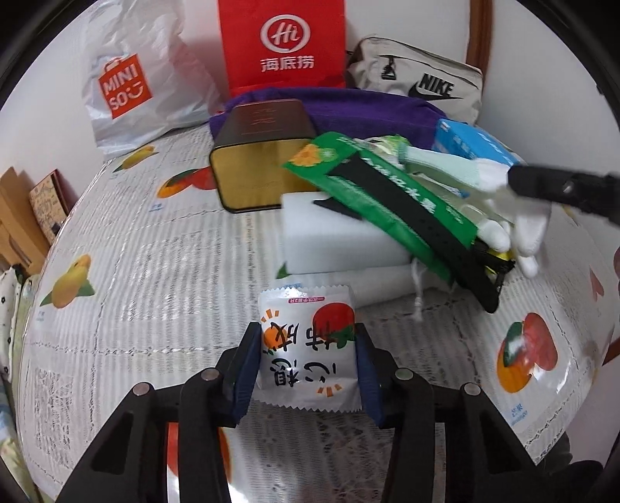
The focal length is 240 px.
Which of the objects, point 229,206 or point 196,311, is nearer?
point 196,311

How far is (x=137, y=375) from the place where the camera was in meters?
0.10

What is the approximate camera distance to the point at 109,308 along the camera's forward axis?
131 millimetres

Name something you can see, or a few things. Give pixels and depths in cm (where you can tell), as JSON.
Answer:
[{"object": "glove", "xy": [515, 201]}, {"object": "white Miniso bag", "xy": [132, 81]}, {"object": "white foam block", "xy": [333, 232], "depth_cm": 12.8}, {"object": "small white snack packet", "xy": [308, 348], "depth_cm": 10.5}]

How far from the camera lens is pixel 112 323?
0.12 m

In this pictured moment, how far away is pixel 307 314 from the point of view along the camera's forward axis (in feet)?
0.36

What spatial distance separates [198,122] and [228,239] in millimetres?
314

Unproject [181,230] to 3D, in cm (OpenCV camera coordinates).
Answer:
(-10.3, -3.2, 17.6)

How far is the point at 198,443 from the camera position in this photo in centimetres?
4.5

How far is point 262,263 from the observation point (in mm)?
154

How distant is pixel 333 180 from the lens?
0.13 metres

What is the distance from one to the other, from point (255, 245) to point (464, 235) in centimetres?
14.1

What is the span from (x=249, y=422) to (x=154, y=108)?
0.42 m

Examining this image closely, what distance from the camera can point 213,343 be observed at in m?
0.12

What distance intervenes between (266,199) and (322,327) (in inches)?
4.60

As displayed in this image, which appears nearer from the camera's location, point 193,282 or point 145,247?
point 193,282

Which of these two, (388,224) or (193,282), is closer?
(388,224)

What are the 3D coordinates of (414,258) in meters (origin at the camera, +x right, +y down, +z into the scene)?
(0.062, -0.006, 0.127)
